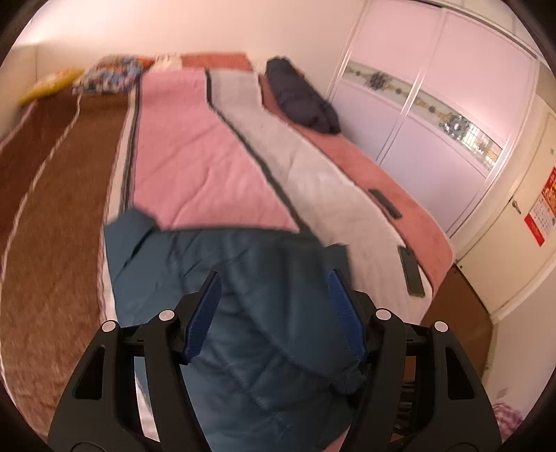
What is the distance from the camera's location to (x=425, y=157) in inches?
50.72

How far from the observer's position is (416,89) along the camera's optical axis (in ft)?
3.746

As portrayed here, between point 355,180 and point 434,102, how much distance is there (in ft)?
3.996

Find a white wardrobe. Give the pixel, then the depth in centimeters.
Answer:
(434,115), 111.8 centimeters

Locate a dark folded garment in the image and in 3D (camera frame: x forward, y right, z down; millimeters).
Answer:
(298, 97), at (1024, 139, -693)

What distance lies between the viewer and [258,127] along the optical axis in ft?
2.743

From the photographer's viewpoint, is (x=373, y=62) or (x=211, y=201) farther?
(x=373, y=62)

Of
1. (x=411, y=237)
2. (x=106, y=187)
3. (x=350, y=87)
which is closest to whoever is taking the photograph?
(x=106, y=187)

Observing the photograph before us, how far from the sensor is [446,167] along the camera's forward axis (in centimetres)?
116.7

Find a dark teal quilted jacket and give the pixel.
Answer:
(226, 276)

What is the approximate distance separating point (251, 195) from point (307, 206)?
0.148 m

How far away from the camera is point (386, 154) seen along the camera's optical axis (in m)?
1.569

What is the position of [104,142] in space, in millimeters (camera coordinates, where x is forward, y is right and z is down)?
(479, -532, -255)

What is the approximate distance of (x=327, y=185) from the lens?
653mm

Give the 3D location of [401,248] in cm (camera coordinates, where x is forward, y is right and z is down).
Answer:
(55.3, 38.3, 7.4)

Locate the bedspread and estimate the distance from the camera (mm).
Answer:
(195, 156), 545 mm

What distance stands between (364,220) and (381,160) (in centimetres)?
135.0

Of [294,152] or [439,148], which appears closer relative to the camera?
[294,152]

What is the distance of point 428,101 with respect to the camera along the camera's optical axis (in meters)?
1.112

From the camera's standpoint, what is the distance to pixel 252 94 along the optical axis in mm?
1077

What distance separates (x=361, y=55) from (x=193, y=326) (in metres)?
2.230
